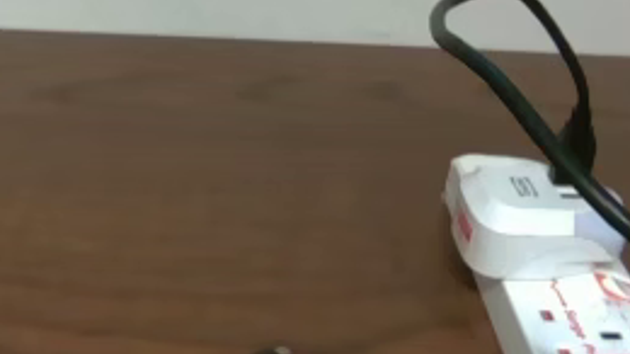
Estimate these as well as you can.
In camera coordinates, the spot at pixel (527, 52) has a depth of 0.62 m.
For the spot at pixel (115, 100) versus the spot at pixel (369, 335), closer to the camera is the spot at pixel (369, 335).
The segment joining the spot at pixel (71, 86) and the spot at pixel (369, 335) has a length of 0.29 m.
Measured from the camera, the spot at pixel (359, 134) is 0.49 m away.
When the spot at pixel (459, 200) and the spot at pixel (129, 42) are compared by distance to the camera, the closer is the spot at pixel (459, 200).
